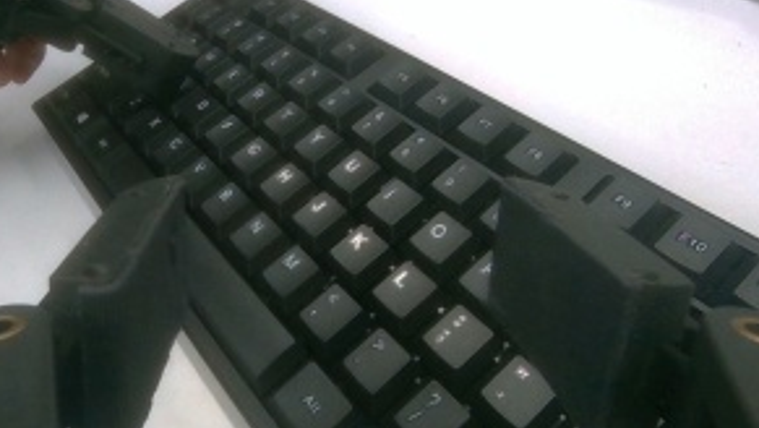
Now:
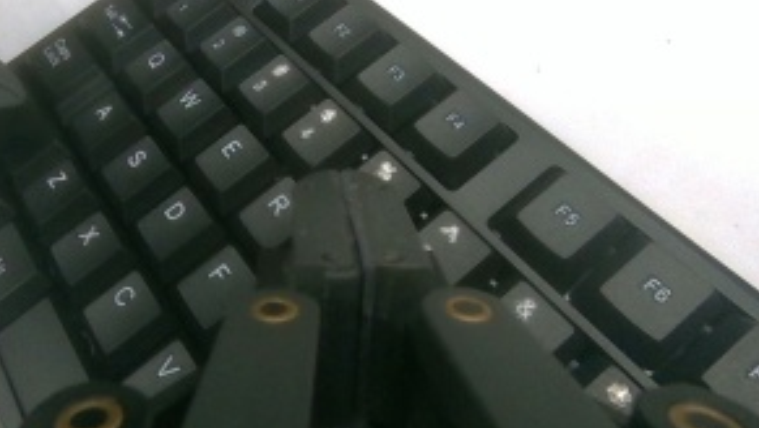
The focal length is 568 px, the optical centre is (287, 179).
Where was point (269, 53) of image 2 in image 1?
[254, 32]
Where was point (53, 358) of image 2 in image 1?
[137, 175]
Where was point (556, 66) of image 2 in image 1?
[421, 34]
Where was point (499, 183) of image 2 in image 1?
[373, 73]
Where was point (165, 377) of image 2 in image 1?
[198, 170]
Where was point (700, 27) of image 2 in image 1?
[501, 8]
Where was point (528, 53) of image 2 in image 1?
[406, 30]
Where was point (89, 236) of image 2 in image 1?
[155, 122]
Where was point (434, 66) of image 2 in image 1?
[342, 27]
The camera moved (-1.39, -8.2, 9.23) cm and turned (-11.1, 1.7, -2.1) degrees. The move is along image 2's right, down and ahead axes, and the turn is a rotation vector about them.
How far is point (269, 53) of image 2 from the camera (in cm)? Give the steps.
Same point in image 1: (254, 32)
Lens distortion: small
With the camera's turn undone = (254, 32) rotated by (11.1, -1.7, 2.1) degrees = (242, -95)
Parallax in y = -95 - 53 = -148 px
Pixels from centre = -95 - 179 = -274 px
Depth = (focal length · move down - pixels from centre · move ahead) / parallax = (568 · (-8.2) - (-274) · 9.23) / (-148) = (-4657.6 - (-2529.02)) / (-148) = -2128.58 / (-148) = 14.4 cm
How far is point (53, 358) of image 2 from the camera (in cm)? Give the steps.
Same point in image 1: (137, 175)
Lens distortion: small
With the camera's turn undone = (137, 175) rotated by (11.1, -1.7, 2.1) degrees = (118, 57)
Parallax in y = 57 - 358 = -301 px
Pixels from centre = 57 - 179 = -122 px
Depth = (focal length · move down - pixels from centre · move ahead) / parallax = (568 · (-8.2) - (-122) · 9.23) / (-301) = (-4657.6 - (-1126.06)) / (-301) = -3531.54 / (-301) = 11.7 cm
